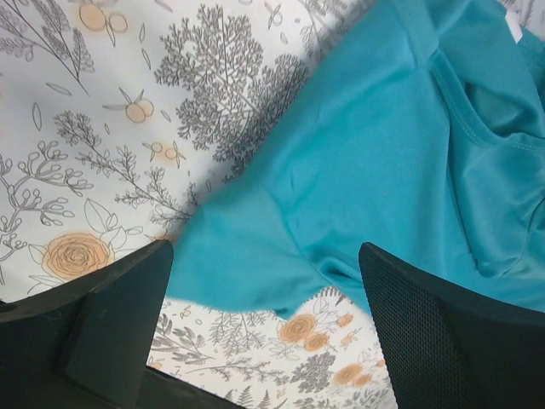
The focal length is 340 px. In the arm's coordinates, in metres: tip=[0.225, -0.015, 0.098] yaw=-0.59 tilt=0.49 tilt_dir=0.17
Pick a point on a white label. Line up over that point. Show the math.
White label: pixel (512, 17)
Spot straight below the gripper: (217, 172)
Error right in the image ≈ 0.210 m
Error up in the image ≈ 0.088 m
Image right, in the arm's axes = (cos(yaw), sin(yaw)) = (cos(-0.59), sin(-0.59)) = (0.831, -0.556)
Image up, in the arm's axes = (-sin(yaw), cos(yaw)) = (0.556, 0.831)
Move = error right × image right + error up × image up = 0.210 × (0.831, -0.556) + 0.088 × (0.556, 0.831) = (0.223, -0.044) m
Target = tip + move = (0.225, -0.015) + (0.223, -0.044) = (0.448, -0.059) m
Length of the move = √(0.223² + (-0.044)²) = 0.227 m
Already lined up (within 0.02 m)? 0.227 ≥ 0.02, so no
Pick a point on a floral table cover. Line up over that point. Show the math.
Floral table cover: pixel (139, 104)
Spot straight below the gripper: (217, 172)
Error right in the image ≈ -0.040 m
Error up in the image ≈ 0.047 m
Image right, in the arm's axes = (cos(yaw), sin(yaw)) = (cos(-0.59), sin(-0.59)) = (0.831, -0.556)
Image up, in the arm's axes = (-sin(yaw), cos(yaw)) = (0.556, 0.831)
Move = error right × image right + error up × image up = -0.040 × (0.831, -0.556) + 0.047 × (0.556, 0.831) = (-0.007, 0.061) m
Target = tip + move = (0.225, -0.015) + (-0.007, 0.061) = (0.218, 0.046) m
Length of the move = √((-0.007)² + 0.061²) = 0.061 m
Already lined up (within 0.02 m)? 0.061 ≥ 0.02, so no
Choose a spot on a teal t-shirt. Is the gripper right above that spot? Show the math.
Teal t-shirt: pixel (407, 149)
Spot straight below the gripper: (217, 172)
Error right in the image ≈ 0.151 m
Error up in the image ≈ -0.002 m
Image right, in the arm's axes = (cos(yaw), sin(yaw)) = (cos(-0.59), sin(-0.59)) = (0.831, -0.556)
Image up, in the arm's axes = (-sin(yaw), cos(yaw)) = (0.556, 0.831)
Move = error right × image right + error up × image up = 0.151 × (0.831, -0.556) + (-0.002) × (0.556, 0.831) = (0.124, -0.086) m
Target = tip + move = (0.225, -0.015) + (0.124, -0.086) = (0.349, -0.101) m
Length of the move = √(0.124² + (-0.086)²) = 0.151 m
Lined up (within 0.02 m)? 0.151 ≥ 0.02, so no
